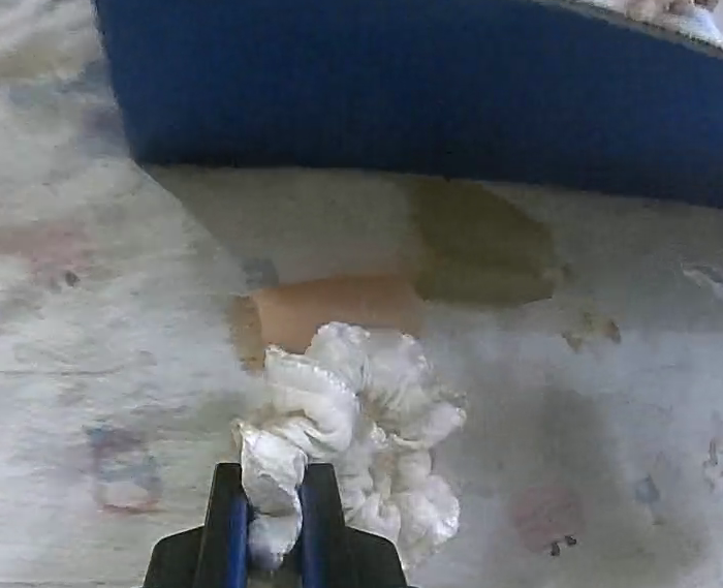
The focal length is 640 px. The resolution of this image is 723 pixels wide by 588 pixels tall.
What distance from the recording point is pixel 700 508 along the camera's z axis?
0.666 feet

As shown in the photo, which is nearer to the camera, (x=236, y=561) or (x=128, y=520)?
(x=236, y=561)

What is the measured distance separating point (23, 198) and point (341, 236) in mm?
100

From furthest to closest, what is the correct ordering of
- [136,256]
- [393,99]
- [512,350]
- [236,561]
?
[512,350] > [136,256] > [393,99] > [236,561]

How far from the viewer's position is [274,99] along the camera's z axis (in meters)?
0.15

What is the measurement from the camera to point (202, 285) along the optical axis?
181 millimetres

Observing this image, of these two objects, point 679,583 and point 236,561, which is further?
point 679,583

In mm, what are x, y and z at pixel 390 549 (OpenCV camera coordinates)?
(5, 40, 95)

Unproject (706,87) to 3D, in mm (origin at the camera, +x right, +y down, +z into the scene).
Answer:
(83, -48, 129)

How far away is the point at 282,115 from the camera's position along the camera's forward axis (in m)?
0.16

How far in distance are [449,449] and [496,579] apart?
43mm

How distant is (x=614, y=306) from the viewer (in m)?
0.22

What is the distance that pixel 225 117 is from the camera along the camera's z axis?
16.1 centimetres

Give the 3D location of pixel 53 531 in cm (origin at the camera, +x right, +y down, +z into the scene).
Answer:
(-8.2, 6.5, 15.0)

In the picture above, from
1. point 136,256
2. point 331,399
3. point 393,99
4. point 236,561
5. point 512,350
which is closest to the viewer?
point 236,561

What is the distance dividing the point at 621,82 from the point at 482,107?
0.04 meters

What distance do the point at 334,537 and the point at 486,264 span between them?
132 millimetres

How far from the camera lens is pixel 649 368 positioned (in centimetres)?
21.5

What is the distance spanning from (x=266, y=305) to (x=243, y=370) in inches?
0.79

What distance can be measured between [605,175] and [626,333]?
56mm

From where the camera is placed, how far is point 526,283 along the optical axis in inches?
8.29

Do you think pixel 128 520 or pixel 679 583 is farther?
pixel 679 583

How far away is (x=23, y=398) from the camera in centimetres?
16.0
